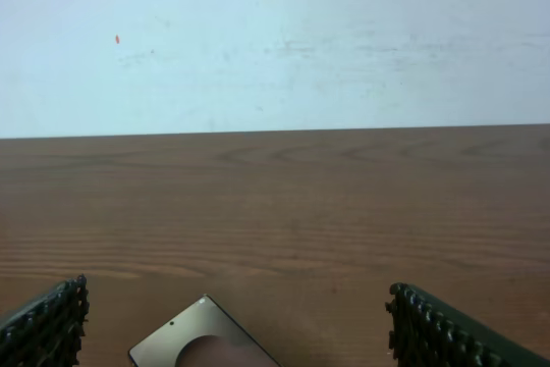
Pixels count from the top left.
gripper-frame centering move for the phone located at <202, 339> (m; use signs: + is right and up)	-0.033, -0.144
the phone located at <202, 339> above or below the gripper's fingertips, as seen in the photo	below
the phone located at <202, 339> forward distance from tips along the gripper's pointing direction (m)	0.102
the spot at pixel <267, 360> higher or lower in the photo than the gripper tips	lower
